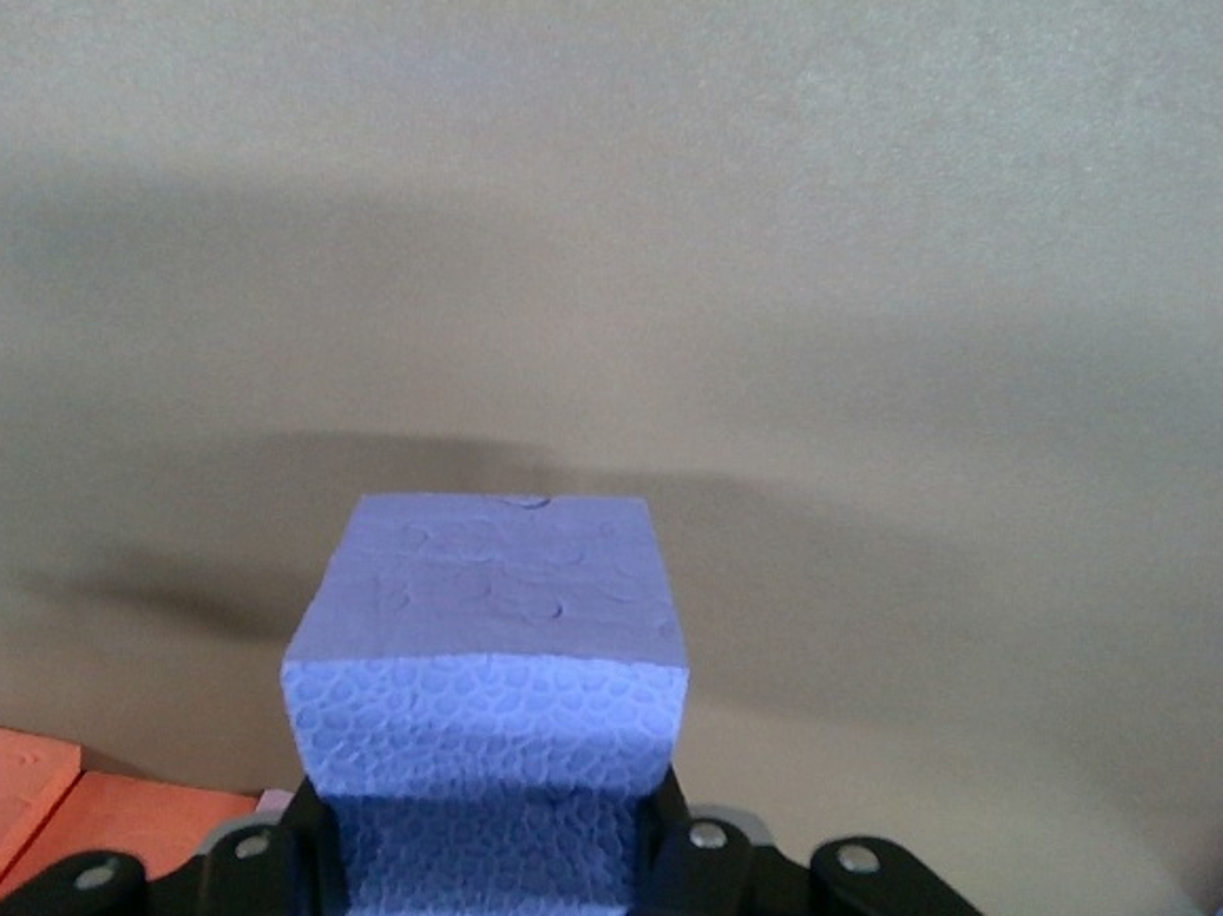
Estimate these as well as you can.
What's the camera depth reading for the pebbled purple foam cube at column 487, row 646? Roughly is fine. Its depth is about 12 cm.
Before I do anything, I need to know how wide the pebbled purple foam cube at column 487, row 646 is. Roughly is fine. The pebbled purple foam cube at column 487, row 646: about 6 cm.
